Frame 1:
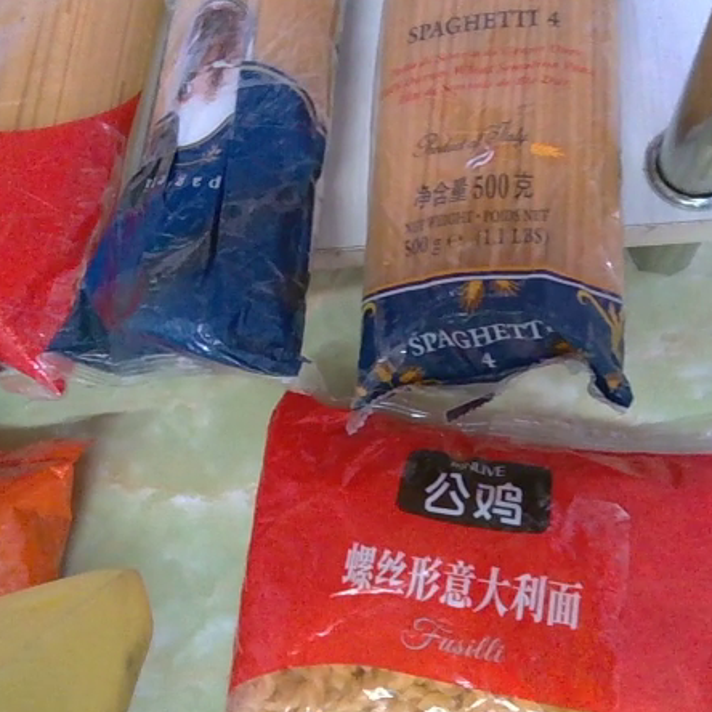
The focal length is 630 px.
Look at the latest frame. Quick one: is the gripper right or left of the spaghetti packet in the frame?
Left.

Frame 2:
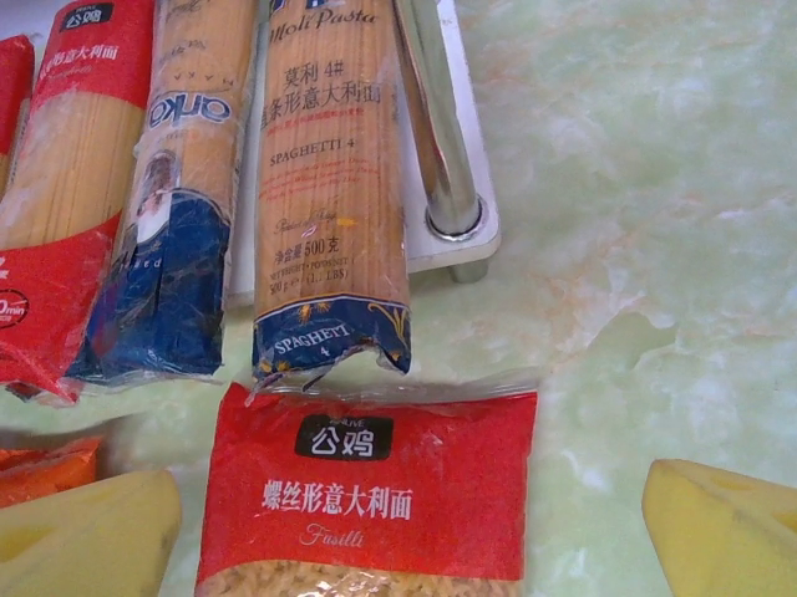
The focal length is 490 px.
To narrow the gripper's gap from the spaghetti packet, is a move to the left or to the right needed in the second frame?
Left.

